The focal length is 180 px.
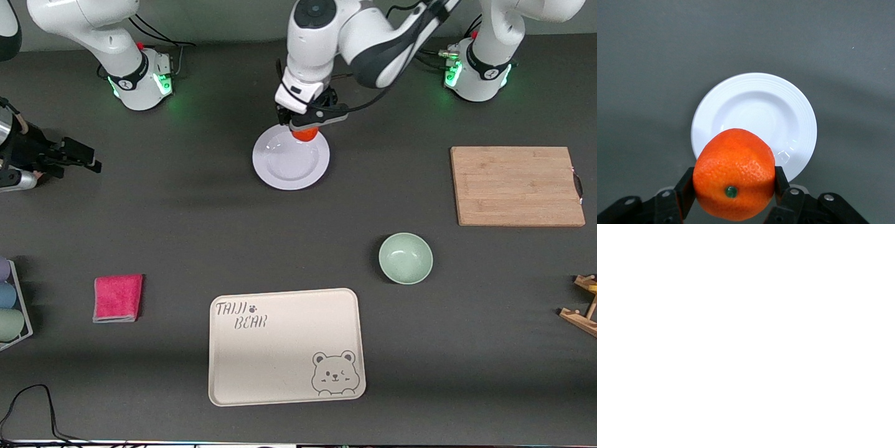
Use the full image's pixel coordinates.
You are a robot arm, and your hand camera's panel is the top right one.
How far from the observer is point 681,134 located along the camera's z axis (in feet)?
1.123

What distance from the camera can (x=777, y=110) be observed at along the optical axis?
1.083ft

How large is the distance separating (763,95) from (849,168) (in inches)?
9.73

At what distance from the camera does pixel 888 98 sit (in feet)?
1.155

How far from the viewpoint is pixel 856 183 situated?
38.6cm

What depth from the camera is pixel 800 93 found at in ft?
1.029

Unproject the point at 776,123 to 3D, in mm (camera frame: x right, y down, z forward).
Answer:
(53, 17, 338)

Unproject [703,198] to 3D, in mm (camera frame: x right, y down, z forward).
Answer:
(-32, 61, 129)

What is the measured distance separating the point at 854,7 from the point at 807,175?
1.070 ft

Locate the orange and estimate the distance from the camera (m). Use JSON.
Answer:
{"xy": [735, 173], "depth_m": 0.124}

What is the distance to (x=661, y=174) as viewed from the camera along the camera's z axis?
13.98 inches

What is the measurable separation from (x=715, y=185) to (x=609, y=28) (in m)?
0.331

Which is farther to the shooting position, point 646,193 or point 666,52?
point 646,193

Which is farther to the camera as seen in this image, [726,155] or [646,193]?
[646,193]

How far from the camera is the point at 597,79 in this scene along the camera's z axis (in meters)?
0.312

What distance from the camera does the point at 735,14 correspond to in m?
0.305

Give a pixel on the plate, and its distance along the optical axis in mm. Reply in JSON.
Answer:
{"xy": [783, 117], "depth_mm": 333}

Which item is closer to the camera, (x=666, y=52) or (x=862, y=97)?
(x=666, y=52)

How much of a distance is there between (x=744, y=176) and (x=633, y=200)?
68mm
